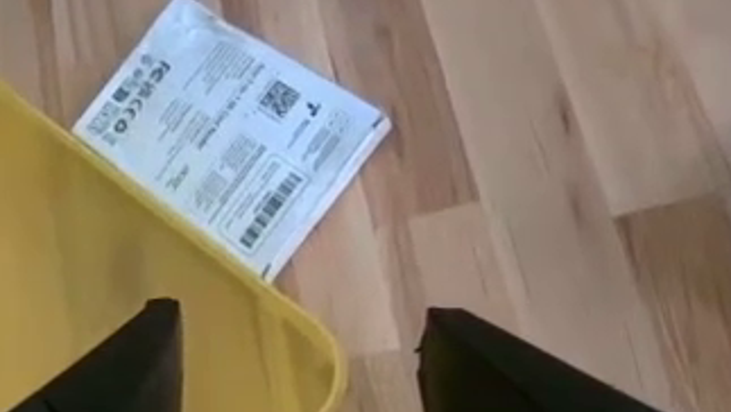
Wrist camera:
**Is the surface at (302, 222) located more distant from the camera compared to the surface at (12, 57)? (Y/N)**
N

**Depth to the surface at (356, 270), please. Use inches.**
12.0

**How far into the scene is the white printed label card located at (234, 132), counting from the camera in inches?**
12.2

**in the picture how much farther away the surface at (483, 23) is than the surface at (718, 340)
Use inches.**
1.7

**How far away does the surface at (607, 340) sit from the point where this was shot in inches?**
11.2

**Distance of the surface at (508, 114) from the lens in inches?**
12.3

